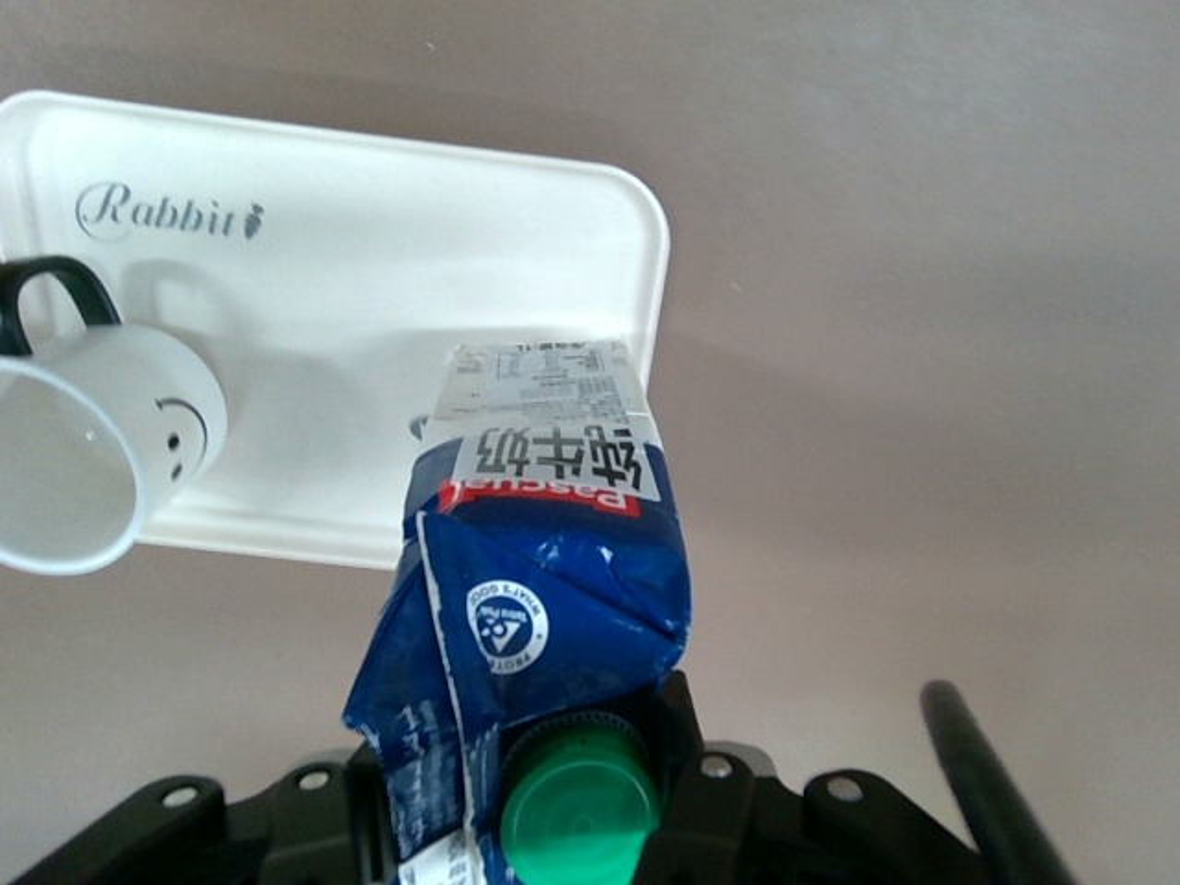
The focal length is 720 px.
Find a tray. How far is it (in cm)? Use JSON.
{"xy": [321, 262], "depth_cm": 33.6}
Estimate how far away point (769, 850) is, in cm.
10.3
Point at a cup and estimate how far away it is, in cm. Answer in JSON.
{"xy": [113, 413], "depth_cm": 27.4}
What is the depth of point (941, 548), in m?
0.403
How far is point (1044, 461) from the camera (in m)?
0.383
